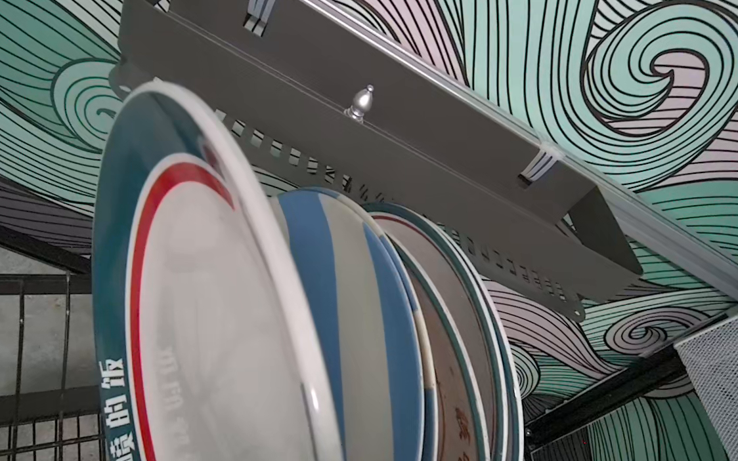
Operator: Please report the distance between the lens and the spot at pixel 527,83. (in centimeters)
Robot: 41.6 centimeters
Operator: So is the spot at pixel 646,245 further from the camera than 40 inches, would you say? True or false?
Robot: false
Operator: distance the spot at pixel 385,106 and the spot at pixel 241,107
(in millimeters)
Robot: 157 millimeters
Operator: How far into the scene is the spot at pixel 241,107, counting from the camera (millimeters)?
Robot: 261 millimeters
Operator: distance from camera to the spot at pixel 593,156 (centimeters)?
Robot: 46.3 centimeters
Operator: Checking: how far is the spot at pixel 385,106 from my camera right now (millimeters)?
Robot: 387 millimeters
